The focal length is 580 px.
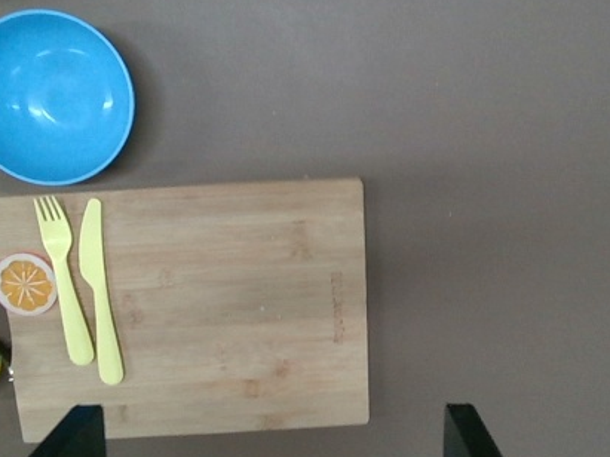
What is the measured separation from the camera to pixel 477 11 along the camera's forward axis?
483 mm

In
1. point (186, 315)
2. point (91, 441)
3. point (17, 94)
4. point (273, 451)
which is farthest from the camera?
point (273, 451)

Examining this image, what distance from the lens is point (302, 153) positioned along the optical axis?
508 millimetres

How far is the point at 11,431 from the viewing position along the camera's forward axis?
0.56 m

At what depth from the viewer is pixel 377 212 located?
1.713ft

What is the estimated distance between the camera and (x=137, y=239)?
510 mm

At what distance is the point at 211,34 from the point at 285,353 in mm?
294

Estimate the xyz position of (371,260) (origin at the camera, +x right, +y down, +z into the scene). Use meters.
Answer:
(0.062, 0.029, 0.533)

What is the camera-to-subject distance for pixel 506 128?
0.51 m

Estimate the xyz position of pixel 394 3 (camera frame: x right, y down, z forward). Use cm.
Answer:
(7.6, -19.2, 48.0)

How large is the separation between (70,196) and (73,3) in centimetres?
16.3

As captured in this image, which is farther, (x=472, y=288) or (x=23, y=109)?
(x=472, y=288)

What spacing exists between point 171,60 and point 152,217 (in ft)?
0.45

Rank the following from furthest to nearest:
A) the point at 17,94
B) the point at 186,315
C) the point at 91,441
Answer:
the point at 186,315, the point at 17,94, the point at 91,441

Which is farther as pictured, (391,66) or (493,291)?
(493,291)

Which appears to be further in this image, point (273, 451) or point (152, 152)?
point (273, 451)

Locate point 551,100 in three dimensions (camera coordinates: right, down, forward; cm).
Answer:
(22.0, -11.4, 50.3)

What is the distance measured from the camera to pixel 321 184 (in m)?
0.50

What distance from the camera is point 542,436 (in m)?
0.58

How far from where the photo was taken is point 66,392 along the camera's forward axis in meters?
0.54

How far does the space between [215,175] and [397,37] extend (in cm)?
19.9

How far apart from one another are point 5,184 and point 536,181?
1.562 ft

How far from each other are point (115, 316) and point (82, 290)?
0.04 metres
